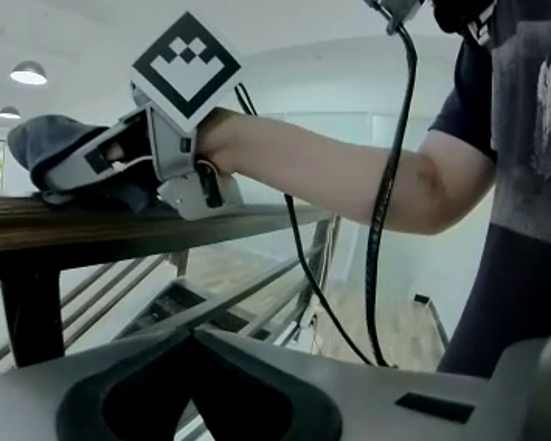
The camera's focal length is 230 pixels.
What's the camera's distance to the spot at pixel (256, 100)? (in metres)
About 3.85 m
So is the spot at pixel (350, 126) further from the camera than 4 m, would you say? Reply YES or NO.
NO
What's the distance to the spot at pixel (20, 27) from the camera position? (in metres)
About 1.49 m
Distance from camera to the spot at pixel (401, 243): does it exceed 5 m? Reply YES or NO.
NO
